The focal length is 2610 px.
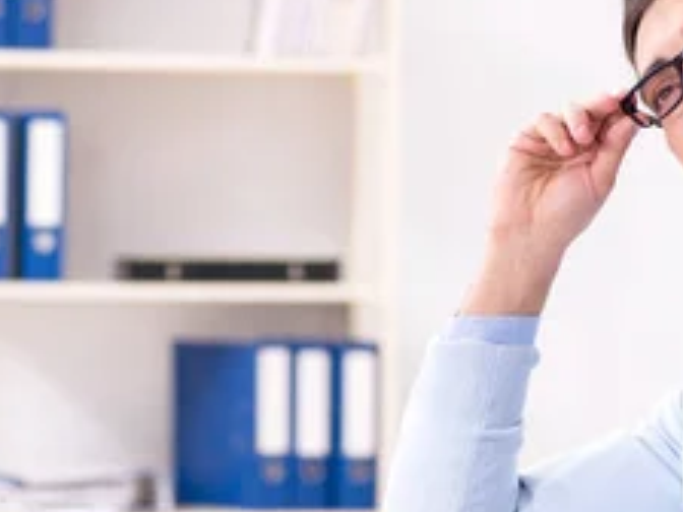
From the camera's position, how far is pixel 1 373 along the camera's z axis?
4.53 metres

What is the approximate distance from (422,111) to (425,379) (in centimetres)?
246

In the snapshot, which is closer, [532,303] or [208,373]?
[532,303]

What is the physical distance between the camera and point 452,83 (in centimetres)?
464

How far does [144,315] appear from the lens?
14.9 ft

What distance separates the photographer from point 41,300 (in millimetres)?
4284

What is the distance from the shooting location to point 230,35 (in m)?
4.54

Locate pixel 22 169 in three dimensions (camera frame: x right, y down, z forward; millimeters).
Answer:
(-508, -139, 4175)

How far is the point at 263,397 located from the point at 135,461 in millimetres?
436

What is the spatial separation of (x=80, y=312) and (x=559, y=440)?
89 cm

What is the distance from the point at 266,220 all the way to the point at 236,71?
16.5 inches

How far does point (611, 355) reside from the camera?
15.4 feet

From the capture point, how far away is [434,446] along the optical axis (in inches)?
85.7

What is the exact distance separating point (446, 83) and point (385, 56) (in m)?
0.43

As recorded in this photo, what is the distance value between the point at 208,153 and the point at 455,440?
7.92 ft

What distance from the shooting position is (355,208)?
4.54m

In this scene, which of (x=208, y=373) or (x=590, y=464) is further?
(x=208, y=373)

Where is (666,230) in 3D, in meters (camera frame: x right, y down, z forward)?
(0.58, -0.05, 4.70)

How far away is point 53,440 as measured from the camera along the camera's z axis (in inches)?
178

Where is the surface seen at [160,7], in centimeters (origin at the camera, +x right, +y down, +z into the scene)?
(-31, -43, 453)

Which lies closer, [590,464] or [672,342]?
[590,464]
